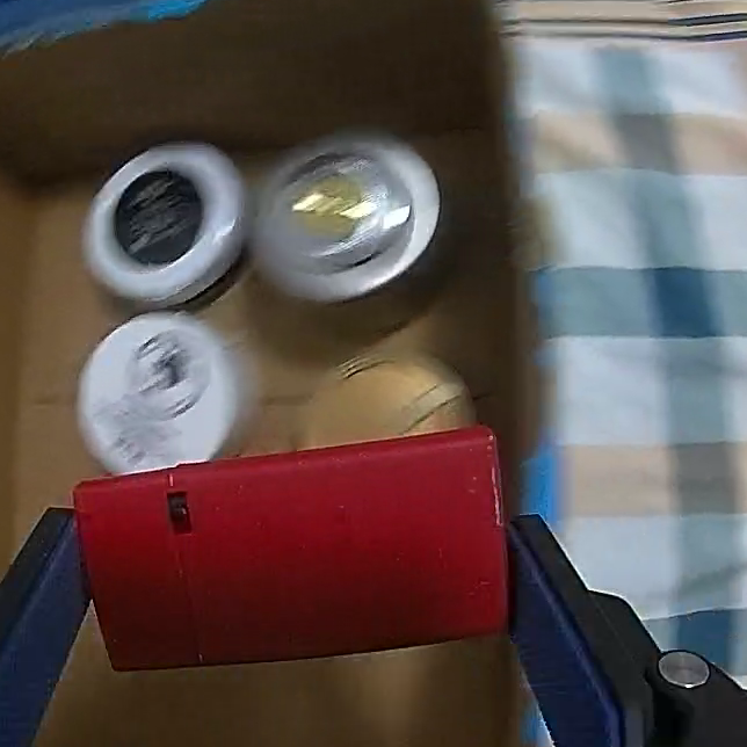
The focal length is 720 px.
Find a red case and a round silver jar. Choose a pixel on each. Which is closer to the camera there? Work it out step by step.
Red case: pixel (357, 545), depth ~ 10.5 cm
Round silver jar: pixel (345, 222), depth ~ 25.4 cm
Depths: 10.5 < 25.4
Answer: red case
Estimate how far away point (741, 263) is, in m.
0.26
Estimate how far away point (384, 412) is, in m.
0.27
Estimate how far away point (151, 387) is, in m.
0.29
